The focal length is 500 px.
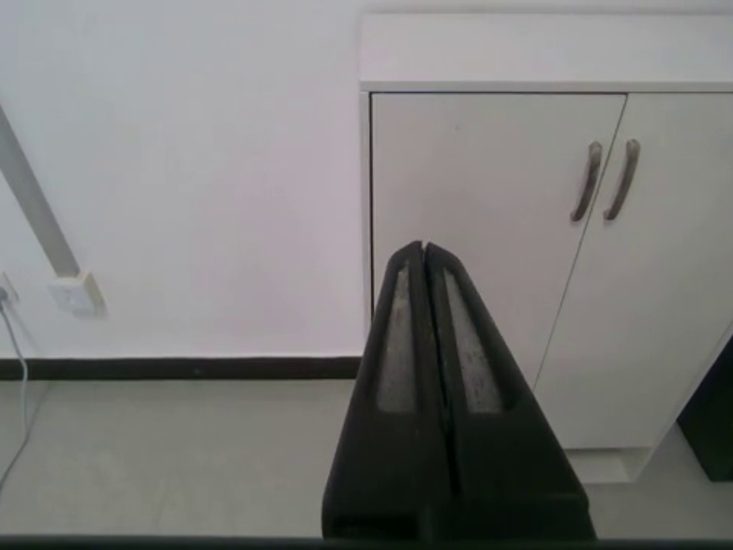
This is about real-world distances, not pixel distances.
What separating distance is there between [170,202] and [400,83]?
619mm

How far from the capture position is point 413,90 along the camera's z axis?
0.515 m

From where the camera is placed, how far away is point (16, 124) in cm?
87.1

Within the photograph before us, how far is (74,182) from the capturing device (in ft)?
3.095

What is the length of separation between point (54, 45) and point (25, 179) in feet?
0.878

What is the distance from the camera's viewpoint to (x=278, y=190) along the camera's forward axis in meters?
0.950

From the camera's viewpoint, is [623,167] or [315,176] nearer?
[623,167]

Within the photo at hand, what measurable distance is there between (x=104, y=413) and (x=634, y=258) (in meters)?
1.205

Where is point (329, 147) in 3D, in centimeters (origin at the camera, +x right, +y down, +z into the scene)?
(-6.7, -22.8, 89.5)

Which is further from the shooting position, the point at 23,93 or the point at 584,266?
the point at 23,93

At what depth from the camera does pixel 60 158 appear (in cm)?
91.0

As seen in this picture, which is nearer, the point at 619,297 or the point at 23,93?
the point at 619,297

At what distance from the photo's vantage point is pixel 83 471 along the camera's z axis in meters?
1.118

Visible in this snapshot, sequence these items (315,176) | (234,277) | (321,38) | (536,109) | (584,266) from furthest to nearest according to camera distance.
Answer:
1. (234,277)
2. (315,176)
3. (321,38)
4. (584,266)
5. (536,109)

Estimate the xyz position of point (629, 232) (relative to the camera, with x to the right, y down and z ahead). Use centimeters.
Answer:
(34.5, -5.5, 63.8)

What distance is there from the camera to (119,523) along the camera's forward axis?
1018 mm

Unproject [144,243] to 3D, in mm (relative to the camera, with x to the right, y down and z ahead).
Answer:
(-456, -64, 1032)

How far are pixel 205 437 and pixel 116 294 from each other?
0.387 meters

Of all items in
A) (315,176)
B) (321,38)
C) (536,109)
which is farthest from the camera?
(315,176)

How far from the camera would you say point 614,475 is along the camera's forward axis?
1.073 m

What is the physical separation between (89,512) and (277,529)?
419 mm

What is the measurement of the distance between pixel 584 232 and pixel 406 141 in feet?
0.887

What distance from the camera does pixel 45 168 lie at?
0.925m
